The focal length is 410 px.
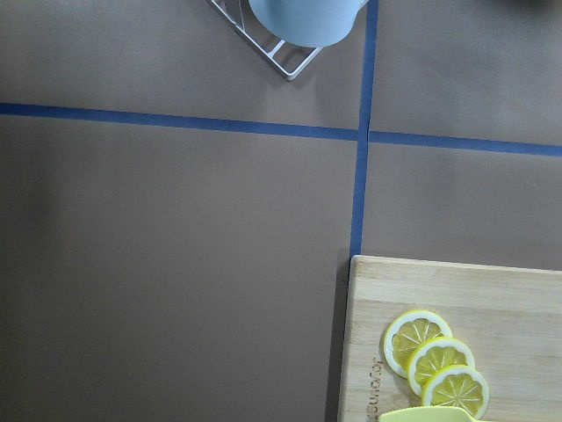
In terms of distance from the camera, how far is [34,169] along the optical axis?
1.154ft

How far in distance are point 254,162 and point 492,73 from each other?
0.743ft

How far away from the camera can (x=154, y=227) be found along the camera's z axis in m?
0.355

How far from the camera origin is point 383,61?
361 mm

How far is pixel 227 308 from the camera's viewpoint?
1.169ft

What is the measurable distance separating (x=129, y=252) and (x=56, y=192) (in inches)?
3.19

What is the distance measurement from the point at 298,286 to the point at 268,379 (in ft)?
0.280

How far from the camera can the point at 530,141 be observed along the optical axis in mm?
364

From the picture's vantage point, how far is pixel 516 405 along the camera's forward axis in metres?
0.349

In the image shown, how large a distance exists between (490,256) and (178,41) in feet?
1.093

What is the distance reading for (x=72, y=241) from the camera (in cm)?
35.2

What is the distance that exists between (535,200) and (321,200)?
0.192m

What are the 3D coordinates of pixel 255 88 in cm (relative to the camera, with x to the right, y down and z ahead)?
(-2.3, -10.9, 35.7)

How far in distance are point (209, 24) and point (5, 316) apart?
30.9cm

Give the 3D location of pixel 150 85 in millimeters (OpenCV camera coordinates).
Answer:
(-114, -111, 355)

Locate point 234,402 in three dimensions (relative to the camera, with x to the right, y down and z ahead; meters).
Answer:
(-0.041, 0.165, 0.356)

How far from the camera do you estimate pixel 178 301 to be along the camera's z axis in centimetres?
35.5

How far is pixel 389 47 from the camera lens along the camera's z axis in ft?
1.183
